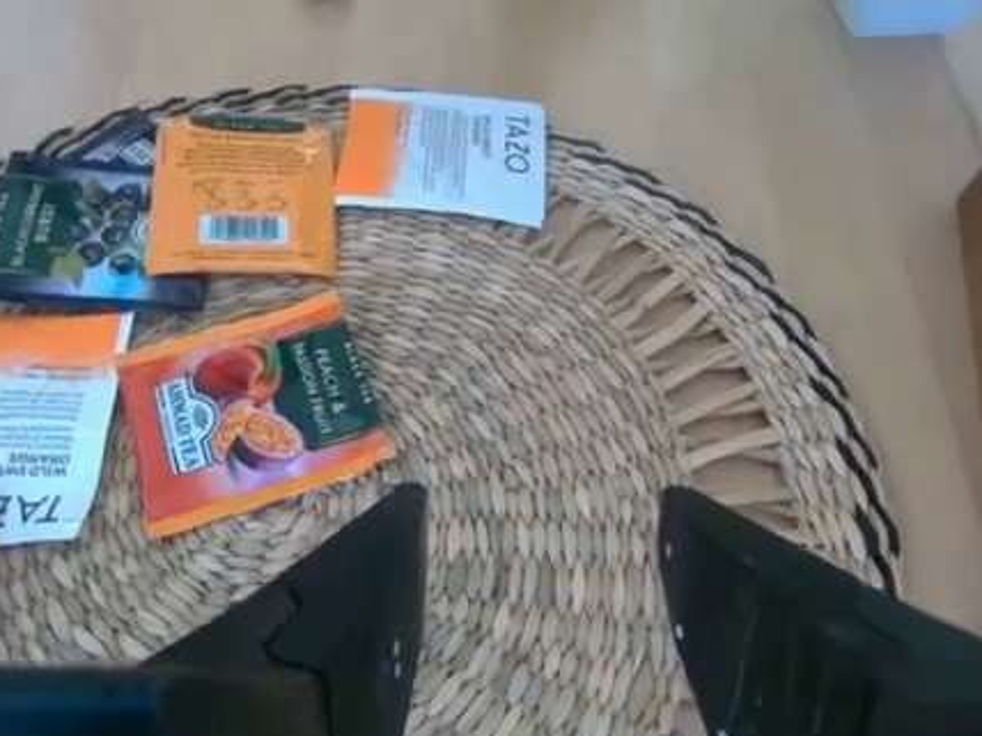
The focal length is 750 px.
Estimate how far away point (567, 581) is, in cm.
21.9
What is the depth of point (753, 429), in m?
0.25
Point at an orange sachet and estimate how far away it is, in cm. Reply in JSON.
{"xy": [246, 168], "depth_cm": 28.1}
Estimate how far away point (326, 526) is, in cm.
22.5
